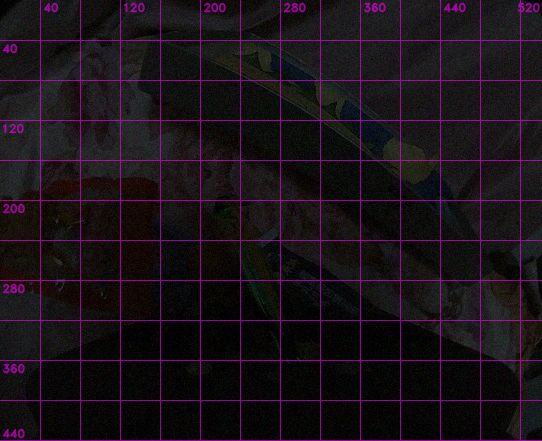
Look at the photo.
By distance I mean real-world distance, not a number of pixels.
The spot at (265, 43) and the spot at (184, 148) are 22.2 centimeters apart.
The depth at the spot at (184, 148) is 18.9 centimeters.
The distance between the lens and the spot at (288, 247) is 21.5 centimeters.
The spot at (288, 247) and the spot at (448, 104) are 42.5 centimeters apart.
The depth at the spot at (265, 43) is 27.9 centimeters.
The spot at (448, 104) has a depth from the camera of 34.4 centimeters.
